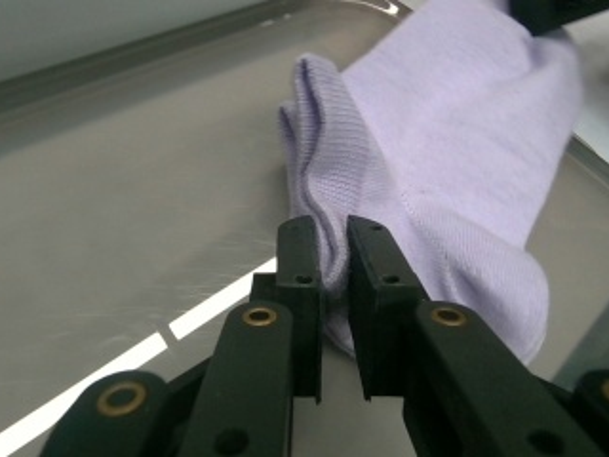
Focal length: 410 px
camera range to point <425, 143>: 5.7 in
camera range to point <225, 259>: 4.7 in
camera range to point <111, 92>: 5.5 in
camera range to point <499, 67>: 6.7 in
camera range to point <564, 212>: 6.3 in
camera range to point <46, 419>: 3.5 in
